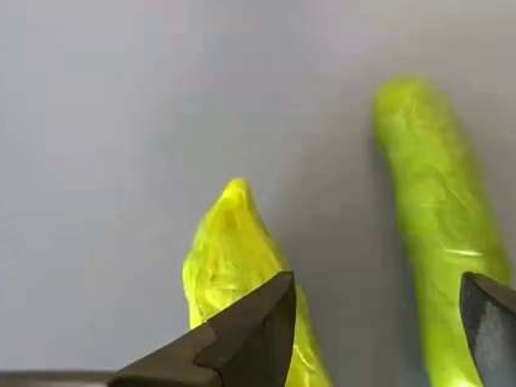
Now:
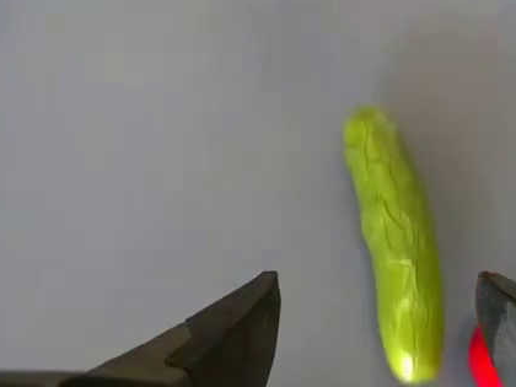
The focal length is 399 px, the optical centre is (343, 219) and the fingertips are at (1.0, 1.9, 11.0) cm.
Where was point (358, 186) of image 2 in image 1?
[396, 161]
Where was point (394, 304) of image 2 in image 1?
[451, 308]
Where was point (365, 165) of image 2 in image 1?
[409, 131]
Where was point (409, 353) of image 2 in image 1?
[472, 385]
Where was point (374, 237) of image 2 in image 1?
[420, 221]
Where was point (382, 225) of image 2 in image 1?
[433, 204]
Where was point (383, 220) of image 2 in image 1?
[436, 198]
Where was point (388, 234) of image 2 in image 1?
[443, 215]
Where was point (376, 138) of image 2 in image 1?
[423, 101]
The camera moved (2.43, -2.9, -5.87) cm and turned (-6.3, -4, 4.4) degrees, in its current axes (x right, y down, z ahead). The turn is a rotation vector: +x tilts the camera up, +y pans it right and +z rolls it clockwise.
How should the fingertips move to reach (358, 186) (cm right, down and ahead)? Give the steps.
In image 1: (396, 161)
Lens distortion: small
With the camera's turn undone = (396, 161) rotated by (6.3, 4, -4.4) degrees = (420, 109)
Disparity in y = 109 - 186 = -77 px
Pixels from centre = 109 - 219 = -110 px
Depth = (focal length * move down - pixels from centre * move ahead) / disparity = (399 * (-2.9) - (-110) * (-5.87)) / (-77) = (-1157.1 - 645.7) / (-77) = -1802.8 / (-77) = 23.4 cm
Right of the camera = (x - centre x) * depth / focal length = (358 - 343) * 23.4 / 399 = 0.9 cm
Down from the camera = (y - centre y) * depth / focal length = (186 - 219) * 23.4 / 399 = -1.9 cm
Offset = (right, down, depth) - fingertips = (0.9, -1.9, 23.4) - (1.0, 1.9, 11.0) = (-0.1, -3.8, 12.4) cm
Between the fingers? no
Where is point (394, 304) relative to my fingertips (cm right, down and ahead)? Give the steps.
In image 1: (451, 308)
Lens distortion: small
With the camera's turn undone = (451, 308) rotated by (6.3, 4, -4.4) degrees = (484, 255)
Disparity in x = 484 - 394 = 90 px
Pixels from centre = 484 - 343 = 141 px
Depth = (focal length * move right - pixels from centre * move ahead) / disparity = (399 * 2.43 - 141 * (-5.87)) / 90 = (969.57 - (-827.67)) / 90 = 1797.24 / 90 = 20.0 cm
Right of the camera = (x - centre x) * depth / focal length = (394 - 343) * 20.0 / 399 = 2.6 cm
Down from the camera = (y - centre y) * depth / focal length = (304 - 219) * 20.0 / 399 = 4.3 cm
Offset = (right, down, depth) - fingertips = (2.6, 4.3, 20.0) - (1.0, 1.9, 11.0) = (1.6, 2.4, 9.0) cm
Between the fingers? no
